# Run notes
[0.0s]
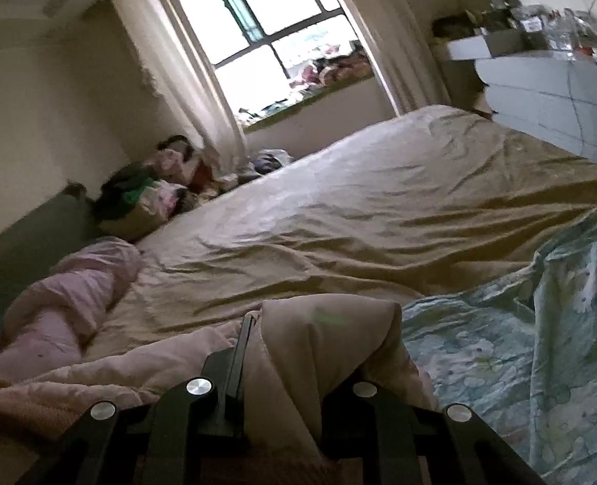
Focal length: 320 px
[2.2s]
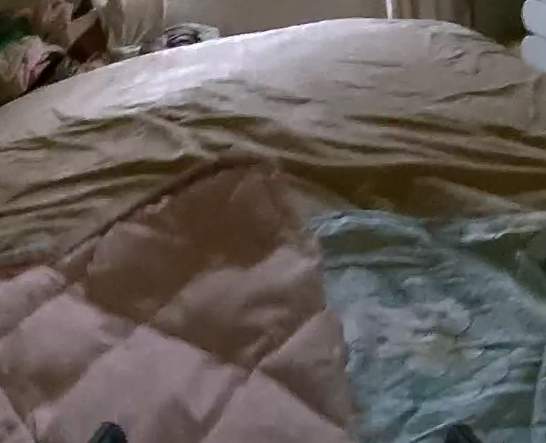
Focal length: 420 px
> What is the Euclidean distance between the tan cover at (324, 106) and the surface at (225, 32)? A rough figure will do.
2.1 metres
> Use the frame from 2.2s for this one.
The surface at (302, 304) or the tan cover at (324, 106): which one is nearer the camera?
the surface at (302, 304)
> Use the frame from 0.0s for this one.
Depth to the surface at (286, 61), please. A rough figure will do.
2.8 metres
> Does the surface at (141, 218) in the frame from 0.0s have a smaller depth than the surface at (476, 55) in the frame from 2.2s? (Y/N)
N
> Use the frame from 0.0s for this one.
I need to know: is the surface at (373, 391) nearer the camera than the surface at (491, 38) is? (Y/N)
Y
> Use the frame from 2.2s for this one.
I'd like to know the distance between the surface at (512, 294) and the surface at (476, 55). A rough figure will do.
0.7 metres
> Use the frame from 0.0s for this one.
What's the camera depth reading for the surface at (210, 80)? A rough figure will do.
2.2 metres
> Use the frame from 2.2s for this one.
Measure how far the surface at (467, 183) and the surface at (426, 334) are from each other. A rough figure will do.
0.2 metres
